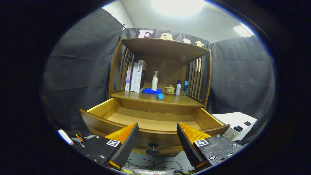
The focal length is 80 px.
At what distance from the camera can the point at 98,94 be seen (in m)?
0.81

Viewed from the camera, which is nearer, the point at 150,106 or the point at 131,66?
the point at 150,106

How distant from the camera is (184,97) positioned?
0.57m

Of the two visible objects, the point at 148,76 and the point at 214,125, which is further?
the point at 148,76

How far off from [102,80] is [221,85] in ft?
5.50

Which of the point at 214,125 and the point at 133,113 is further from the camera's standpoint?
the point at 133,113

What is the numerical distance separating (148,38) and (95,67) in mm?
812

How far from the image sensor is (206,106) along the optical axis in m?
1.11

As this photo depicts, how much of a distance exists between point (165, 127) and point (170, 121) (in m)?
0.06

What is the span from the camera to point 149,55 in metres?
0.65

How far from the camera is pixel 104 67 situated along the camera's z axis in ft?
2.79

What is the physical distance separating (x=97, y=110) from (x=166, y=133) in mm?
275

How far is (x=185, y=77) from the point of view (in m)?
0.73

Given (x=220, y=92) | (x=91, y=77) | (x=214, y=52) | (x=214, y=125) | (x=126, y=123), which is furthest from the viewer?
(x=214, y=52)

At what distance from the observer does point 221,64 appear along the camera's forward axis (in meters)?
0.91

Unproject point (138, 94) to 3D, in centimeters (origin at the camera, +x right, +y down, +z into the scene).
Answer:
(-13.0, 2.5, 51.6)

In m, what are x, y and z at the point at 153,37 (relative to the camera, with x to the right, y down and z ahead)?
(-0.063, -0.992, 1.003)

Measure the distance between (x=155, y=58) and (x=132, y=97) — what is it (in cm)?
49.7

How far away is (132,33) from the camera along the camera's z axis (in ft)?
3.12

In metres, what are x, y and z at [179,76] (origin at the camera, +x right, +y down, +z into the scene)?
(0.203, -0.158, 0.728)

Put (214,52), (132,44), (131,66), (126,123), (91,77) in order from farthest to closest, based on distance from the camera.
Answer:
(214,52), (91,77), (131,66), (132,44), (126,123)

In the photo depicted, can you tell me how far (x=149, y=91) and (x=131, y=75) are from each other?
0.20m

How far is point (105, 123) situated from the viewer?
0.499 feet
